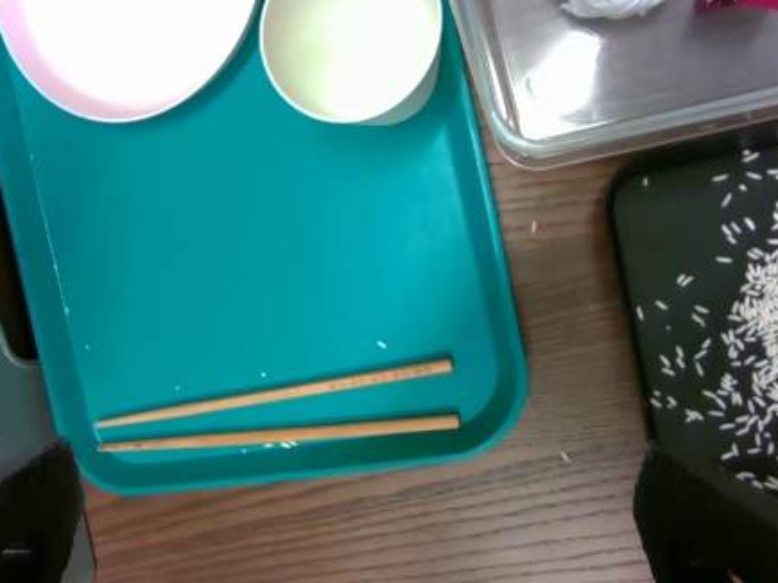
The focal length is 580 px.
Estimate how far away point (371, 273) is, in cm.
33.1
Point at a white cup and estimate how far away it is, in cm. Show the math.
Location: (354, 11)
Endpoints: (260, 31), (440, 31)
Size in pixels = 440 - 260 = 180 px
Real size ≈ 7.5 cm
Depth = focal length * real size / size in pixels = 580 * 7.5 / 180 = 24.2 cm
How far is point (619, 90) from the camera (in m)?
0.287
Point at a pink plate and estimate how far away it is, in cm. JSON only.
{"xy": [122, 9], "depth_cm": 35.5}
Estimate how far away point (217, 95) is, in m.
0.347
